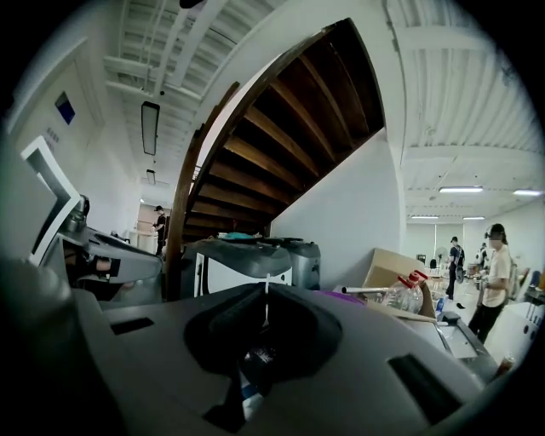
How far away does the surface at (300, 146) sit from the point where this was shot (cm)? 120.6 cm
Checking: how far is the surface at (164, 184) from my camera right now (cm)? 359.4 cm
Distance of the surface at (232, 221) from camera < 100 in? Yes
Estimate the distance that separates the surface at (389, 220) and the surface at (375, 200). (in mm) 266 mm
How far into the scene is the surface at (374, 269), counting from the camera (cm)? 91.5 cm
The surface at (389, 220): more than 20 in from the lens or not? Yes
